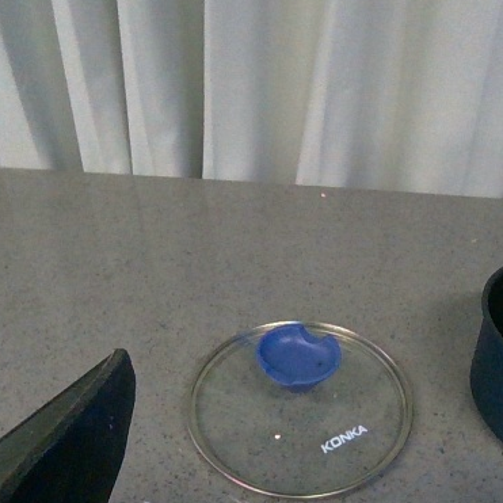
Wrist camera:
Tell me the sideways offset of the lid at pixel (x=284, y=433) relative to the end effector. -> The left/right gap between the gripper fingers and the lid at pixel (x=284, y=433) measures 0.7 inches left.
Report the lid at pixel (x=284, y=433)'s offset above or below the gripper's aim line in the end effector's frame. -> The TCP, moving up or down in the gripper's frame to center on the lid at pixel (x=284, y=433), needs to go 9.0 inches down.
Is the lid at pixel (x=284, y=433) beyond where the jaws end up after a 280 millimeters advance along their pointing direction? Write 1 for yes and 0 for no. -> 0
